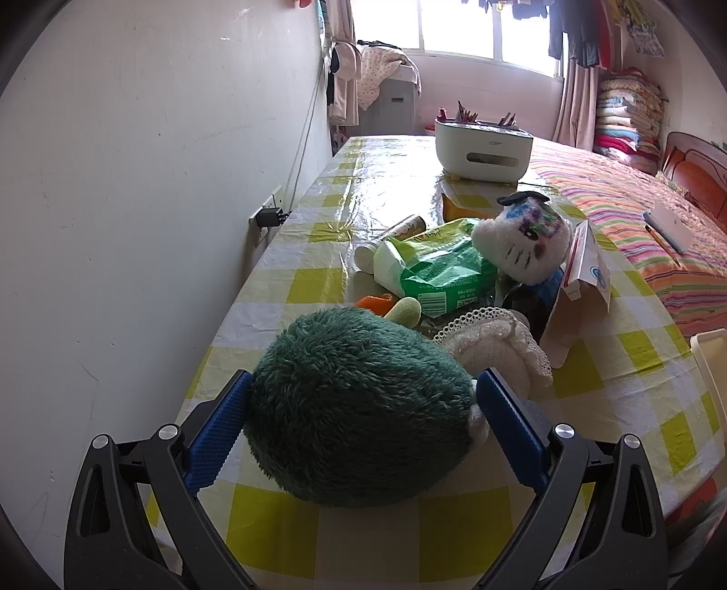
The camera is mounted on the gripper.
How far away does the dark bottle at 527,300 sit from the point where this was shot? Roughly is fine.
Roughly 193mm.
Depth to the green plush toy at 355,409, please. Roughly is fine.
Approximately 89mm.
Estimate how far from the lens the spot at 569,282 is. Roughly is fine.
Somewhere near 167mm.
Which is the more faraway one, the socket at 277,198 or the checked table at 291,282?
Farther: the socket
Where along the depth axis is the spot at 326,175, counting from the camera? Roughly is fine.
Its depth is about 557mm.
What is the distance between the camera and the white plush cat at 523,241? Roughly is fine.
I'd estimate 184mm.
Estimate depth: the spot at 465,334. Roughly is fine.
The spot at 465,334 sits about 153mm away.
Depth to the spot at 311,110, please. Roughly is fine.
It's roughly 1098mm from the lens.
